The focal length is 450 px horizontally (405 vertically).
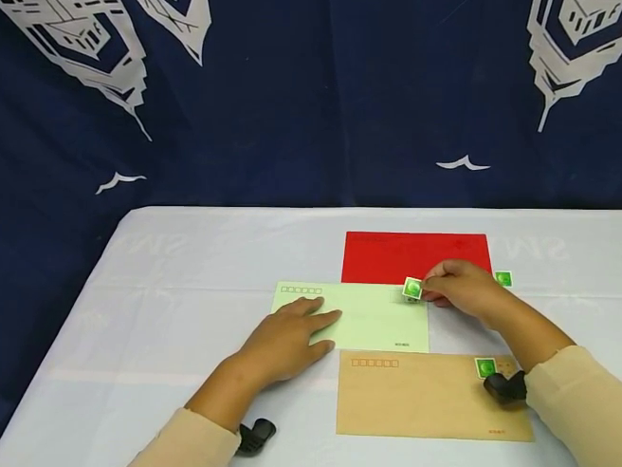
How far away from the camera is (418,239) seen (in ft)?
2.305

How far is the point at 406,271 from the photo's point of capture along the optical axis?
2.179ft

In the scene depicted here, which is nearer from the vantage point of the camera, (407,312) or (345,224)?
(407,312)

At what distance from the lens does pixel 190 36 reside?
0.498 metres

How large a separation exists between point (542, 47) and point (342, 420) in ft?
1.762

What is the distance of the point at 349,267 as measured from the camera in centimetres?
68.4

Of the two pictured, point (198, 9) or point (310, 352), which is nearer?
point (198, 9)

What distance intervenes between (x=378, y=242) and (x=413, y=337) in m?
0.180

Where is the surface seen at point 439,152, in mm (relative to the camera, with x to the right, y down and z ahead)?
(194, -134, 664)

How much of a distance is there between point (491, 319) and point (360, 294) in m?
0.200

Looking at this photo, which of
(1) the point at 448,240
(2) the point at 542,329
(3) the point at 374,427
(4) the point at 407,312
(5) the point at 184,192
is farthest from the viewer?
(5) the point at 184,192

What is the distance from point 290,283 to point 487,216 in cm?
34.9

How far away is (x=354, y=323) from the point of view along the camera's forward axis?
2.035 ft

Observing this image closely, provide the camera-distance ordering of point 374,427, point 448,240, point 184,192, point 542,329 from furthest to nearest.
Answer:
point 184,192, point 448,240, point 374,427, point 542,329

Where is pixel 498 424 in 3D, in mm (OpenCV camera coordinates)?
(214, 242, 512)

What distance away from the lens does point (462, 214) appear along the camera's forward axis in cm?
74.3

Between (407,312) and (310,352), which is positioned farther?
(407,312)

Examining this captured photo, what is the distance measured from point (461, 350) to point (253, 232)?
0.377 meters

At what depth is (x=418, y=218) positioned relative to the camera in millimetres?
744

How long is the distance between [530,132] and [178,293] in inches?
22.24

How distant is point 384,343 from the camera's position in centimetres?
59.4

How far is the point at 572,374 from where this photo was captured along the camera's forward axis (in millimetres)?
409

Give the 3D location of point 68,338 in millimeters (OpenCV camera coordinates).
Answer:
(-332, 160, 652)
